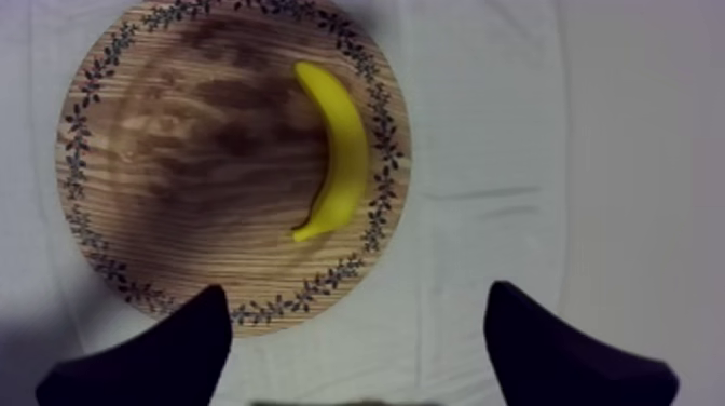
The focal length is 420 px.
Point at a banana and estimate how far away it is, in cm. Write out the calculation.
Pixel: (344, 151)
Edge pixels: (330, 232), (332, 75)
Apparent span = √((332 - 330)² + (232 - 75)²) = 157 px
Real span ≈ 12.7 cm
Distance = focal length · real span / apparent span = 420 · 12.7 / 157 = 34.0 cm
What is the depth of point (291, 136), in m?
0.34
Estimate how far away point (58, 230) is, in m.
0.28
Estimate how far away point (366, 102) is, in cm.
35.4
